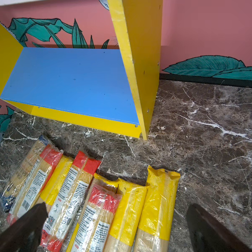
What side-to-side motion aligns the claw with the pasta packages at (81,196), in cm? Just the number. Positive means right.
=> -10.7
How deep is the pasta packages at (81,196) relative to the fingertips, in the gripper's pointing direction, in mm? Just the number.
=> 241
